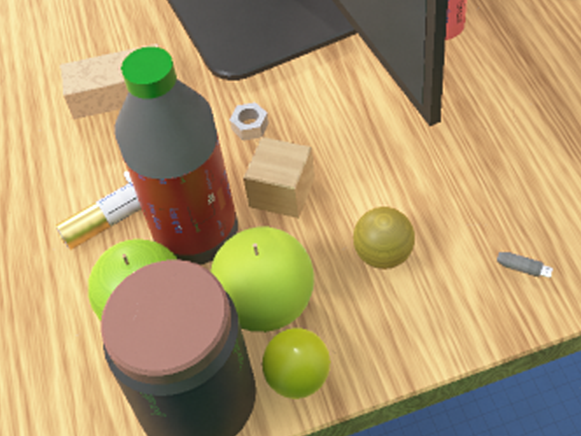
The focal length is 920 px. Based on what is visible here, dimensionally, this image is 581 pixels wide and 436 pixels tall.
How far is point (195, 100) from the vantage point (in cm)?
56.8

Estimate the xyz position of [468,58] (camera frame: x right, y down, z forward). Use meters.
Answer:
(0.148, -0.133, 0.753)

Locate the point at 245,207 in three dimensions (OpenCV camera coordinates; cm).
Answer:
(-3.3, -0.9, 69.0)

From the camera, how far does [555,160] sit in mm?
689

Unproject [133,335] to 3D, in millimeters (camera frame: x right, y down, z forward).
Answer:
(-83, 61, 510)

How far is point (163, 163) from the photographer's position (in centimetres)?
56.7

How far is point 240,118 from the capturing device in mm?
729

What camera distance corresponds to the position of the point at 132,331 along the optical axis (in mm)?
512

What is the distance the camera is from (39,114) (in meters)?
0.759

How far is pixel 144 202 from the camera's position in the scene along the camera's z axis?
0.614 meters

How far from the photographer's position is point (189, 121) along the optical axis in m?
0.562

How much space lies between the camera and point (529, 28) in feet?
2.515
